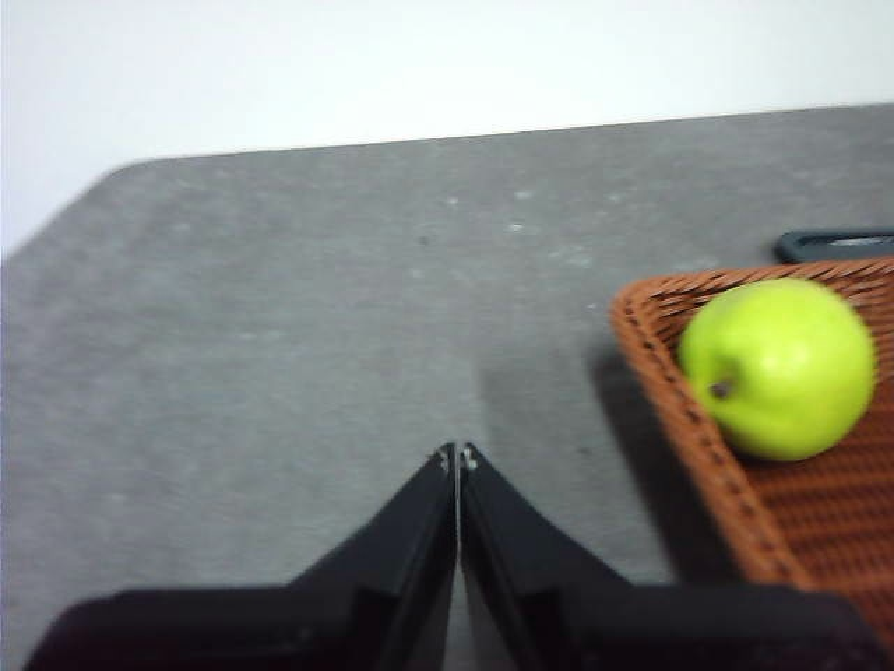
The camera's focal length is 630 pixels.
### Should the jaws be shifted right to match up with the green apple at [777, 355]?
yep

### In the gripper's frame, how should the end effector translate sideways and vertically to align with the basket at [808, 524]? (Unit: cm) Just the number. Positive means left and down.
(-13.5, 8.2)

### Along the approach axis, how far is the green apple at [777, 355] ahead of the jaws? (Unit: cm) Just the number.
10.3

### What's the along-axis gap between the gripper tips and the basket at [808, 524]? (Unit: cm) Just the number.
8.9

